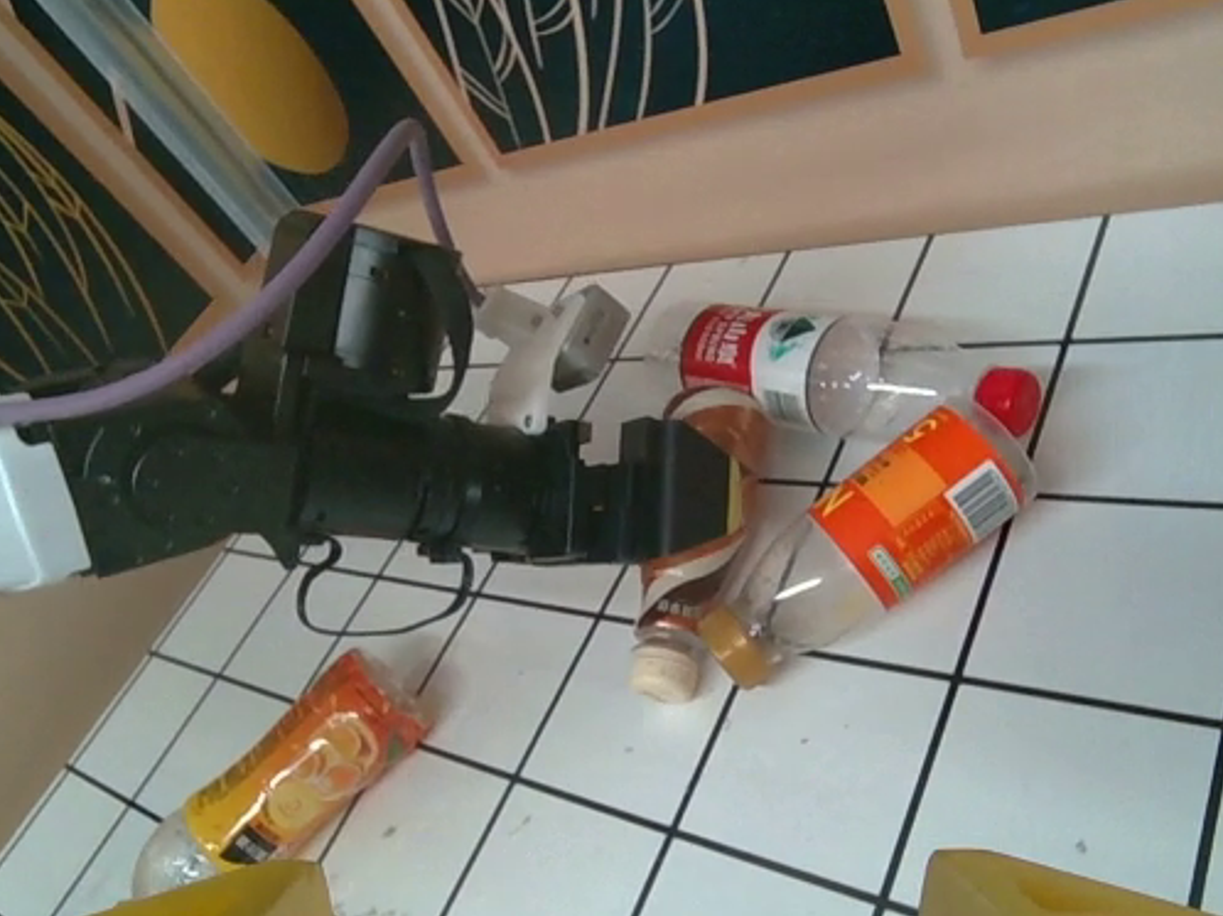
> What width must the gripper clear to close on the orange-label bottle located at (939, 489)?
A: 0.15 m
B: 0.08 m
C: 0.02 m
D: 0.04 m
B: 0.08 m
> depth from camera for the orange-label bottle located at (939, 489)
A: 2.10 m
B: 1.21 m
C: 0.41 m
D: 0.70 m
C: 0.41 m
